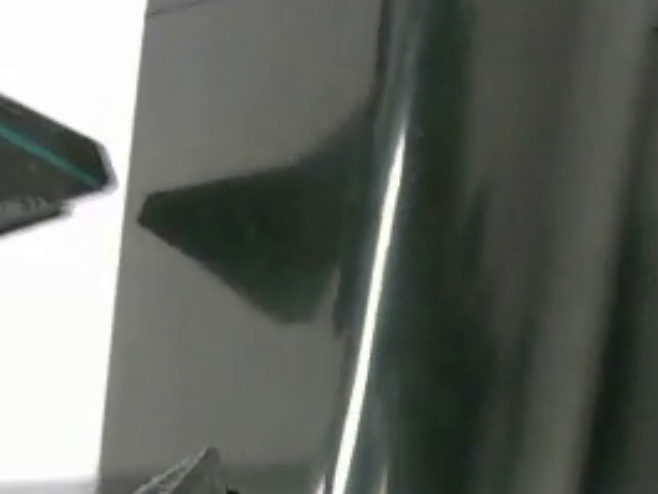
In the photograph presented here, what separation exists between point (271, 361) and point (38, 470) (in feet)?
2.178

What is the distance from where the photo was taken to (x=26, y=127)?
25.2cm

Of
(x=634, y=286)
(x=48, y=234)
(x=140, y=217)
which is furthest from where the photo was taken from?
(x=48, y=234)

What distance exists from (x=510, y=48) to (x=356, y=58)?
3.3cm

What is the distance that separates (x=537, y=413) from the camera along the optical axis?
193mm

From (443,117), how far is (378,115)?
0.014 metres

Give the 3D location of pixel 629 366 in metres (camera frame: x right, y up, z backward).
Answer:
(0.068, -0.027, -0.212)

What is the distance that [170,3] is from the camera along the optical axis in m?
0.292

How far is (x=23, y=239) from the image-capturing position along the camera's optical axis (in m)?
0.663

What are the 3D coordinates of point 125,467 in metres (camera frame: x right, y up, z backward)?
(-0.060, -0.066, -0.294)

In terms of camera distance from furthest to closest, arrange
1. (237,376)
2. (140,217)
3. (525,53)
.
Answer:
(140,217)
(237,376)
(525,53)

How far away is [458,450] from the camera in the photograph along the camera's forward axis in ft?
0.628

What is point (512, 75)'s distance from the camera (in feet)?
0.621

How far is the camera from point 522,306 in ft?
0.628

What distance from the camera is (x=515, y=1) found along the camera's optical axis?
0.188 metres

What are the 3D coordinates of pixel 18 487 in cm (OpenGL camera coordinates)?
(-25.1, -19.7, -80.9)

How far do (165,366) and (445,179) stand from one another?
115 mm

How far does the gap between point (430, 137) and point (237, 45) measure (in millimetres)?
76

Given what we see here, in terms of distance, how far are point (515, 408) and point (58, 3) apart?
440mm

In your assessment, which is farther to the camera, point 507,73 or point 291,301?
point 291,301

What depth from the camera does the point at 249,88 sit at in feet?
0.796

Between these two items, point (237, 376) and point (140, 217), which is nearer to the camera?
point (237, 376)
